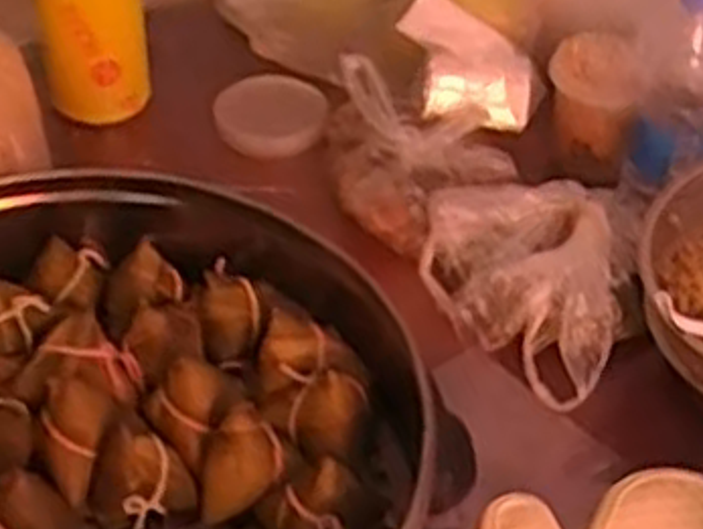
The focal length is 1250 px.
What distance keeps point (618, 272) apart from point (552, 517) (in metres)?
0.216

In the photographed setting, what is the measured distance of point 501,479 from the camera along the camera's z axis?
2.800 ft

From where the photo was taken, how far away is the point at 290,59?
125.6cm

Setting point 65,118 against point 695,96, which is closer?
point 695,96

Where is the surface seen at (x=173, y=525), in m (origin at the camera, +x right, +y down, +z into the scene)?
(-0.117, 0.172, 0.819)

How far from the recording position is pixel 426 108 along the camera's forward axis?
1.063 m

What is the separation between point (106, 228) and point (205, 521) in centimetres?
28.6

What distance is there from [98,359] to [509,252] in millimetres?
318

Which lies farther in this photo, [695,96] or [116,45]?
[116,45]

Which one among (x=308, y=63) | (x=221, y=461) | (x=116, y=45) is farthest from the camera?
(x=308, y=63)

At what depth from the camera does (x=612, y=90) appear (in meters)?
1.033

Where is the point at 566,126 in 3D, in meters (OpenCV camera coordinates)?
(0.184, -0.118, 1.070)

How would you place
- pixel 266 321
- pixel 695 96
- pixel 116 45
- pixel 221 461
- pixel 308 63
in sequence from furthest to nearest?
pixel 308 63 > pixel 116 45 > pixel 695 96 > pixel 266 321 > pixel 221 461

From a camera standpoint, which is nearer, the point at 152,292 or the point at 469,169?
the point at 152,292

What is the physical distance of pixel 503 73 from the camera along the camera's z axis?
1074 mm

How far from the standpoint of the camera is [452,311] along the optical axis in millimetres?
942

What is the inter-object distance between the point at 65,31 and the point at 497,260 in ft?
1.404

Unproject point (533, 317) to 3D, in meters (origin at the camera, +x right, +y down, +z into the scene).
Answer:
(0.135, 0.039, 0.917)

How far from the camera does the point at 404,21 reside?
43.50 inches

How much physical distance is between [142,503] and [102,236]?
0.905ft

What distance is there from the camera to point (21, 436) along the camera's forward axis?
0.822 meters

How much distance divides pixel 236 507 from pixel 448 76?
0.439 meters

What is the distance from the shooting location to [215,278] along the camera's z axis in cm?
90.4
